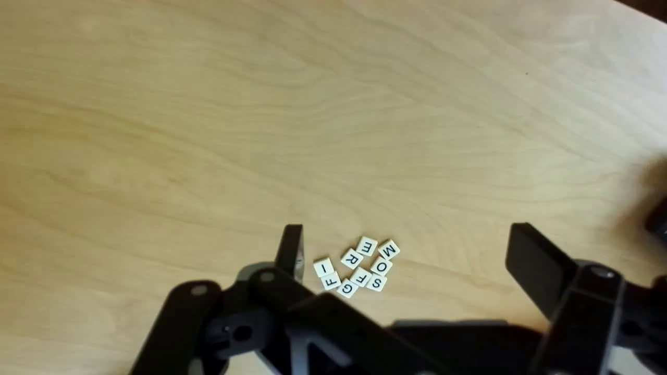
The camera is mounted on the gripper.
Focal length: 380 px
Depth-wise, point (159, 275) or point (447, 327): which comes first?
point (447, 327)
How far from the camera would you say point (191, 212) is?
approx. 0.386 meters
I want to know how far point (440, 51) is from the camera.
approx. 0.360 meters
Depth to point (3, 117), please.
approx. 0.338 meters
Find the depth of point (484, 148).
approx. 0.401 meters
How far away from the viewer does point (217, 75) sit?
approx. 0.345 meters
